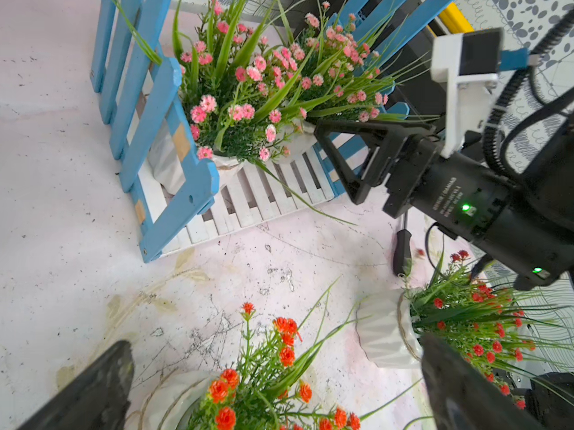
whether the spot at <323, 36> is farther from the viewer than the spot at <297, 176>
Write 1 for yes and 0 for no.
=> 0
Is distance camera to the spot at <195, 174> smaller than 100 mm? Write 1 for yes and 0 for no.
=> 0
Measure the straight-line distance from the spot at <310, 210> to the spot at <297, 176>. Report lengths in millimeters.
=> Roughly 52 mm.
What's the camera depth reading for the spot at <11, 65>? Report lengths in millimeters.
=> Somewhere near 272 mm.
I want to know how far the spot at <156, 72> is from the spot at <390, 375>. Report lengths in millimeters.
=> 437 mm
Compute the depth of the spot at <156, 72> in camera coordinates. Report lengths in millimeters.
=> Somewhere near 203 mm.
